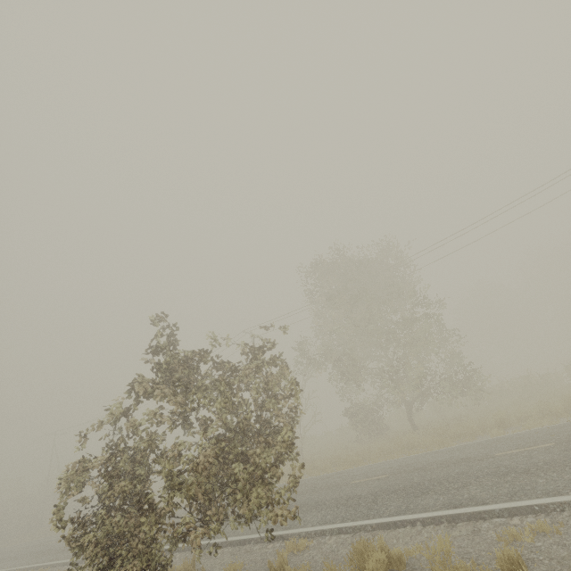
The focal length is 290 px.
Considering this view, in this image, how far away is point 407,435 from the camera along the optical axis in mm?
15820

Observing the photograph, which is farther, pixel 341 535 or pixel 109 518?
pixel 341 535

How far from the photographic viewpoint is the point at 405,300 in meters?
18.8

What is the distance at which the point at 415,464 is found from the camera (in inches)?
414

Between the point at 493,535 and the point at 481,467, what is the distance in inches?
136

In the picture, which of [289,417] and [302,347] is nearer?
[289,417]

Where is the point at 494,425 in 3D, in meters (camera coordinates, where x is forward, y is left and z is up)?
(13.37, -9.80, -6.54)

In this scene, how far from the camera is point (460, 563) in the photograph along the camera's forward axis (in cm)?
431

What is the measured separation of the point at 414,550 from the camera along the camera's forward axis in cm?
534

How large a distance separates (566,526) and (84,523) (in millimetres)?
8990

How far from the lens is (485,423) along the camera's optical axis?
45.9ft

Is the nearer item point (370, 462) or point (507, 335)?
point (370, 462)

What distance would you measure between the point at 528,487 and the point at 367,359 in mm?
18749

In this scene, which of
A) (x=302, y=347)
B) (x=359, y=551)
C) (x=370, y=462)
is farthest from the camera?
(x=302, y=347)

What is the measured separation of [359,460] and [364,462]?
2.44 feet

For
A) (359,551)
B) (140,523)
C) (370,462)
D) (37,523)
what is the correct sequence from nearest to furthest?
(359,551)
(140,523)
(370,462)
(37,523)

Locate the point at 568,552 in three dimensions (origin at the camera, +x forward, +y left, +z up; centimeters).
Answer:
(408, -405, -382)

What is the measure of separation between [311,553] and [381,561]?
9.50ft

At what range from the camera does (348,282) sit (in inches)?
827

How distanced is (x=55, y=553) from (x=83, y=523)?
652 inches
